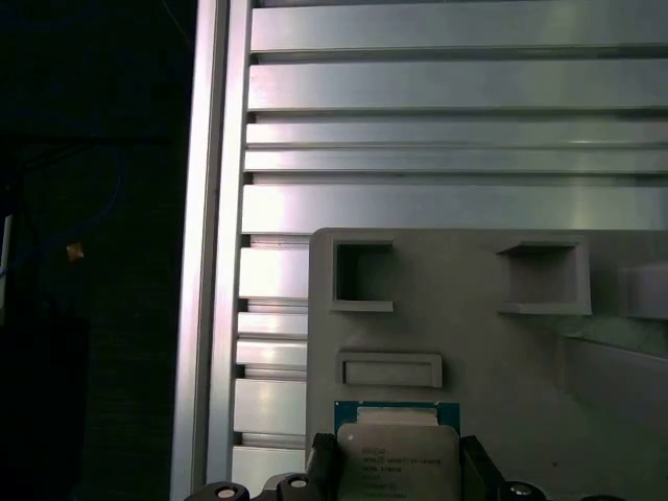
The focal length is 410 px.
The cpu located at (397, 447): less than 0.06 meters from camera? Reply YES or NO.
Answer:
NO
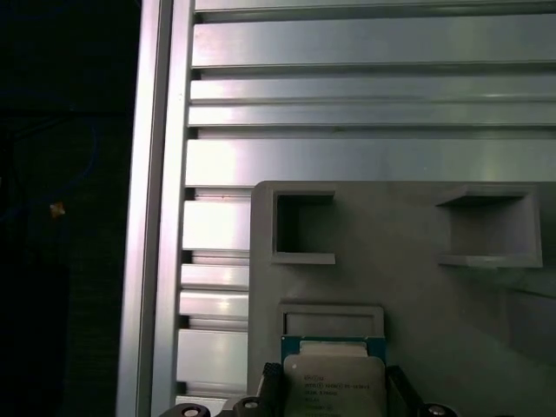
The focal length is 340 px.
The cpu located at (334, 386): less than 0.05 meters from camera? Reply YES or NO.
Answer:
NO
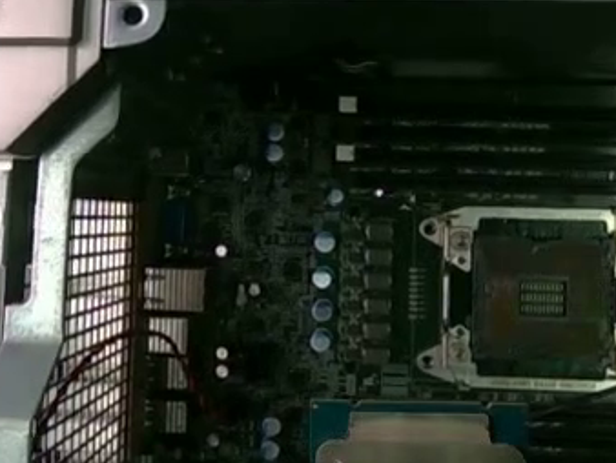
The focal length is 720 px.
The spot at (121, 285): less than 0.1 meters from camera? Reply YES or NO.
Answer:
NO
